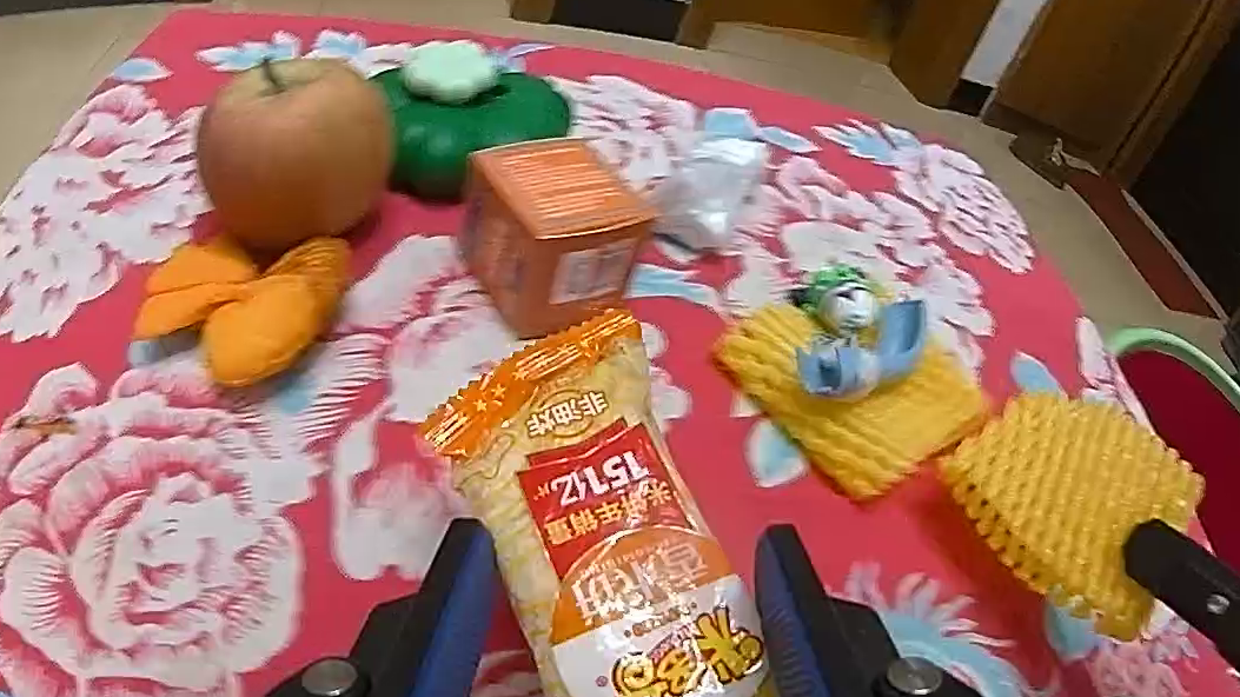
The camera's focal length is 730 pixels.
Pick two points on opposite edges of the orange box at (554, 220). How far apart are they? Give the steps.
True size ≈ 5.9 cm
Edges: (474, 273), (619, 178)
Size in pixels = √((619 − 474)² + (273 − 178)²) = 173 px
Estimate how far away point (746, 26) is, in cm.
213.7
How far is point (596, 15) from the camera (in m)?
1.754
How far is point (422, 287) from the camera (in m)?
0.241
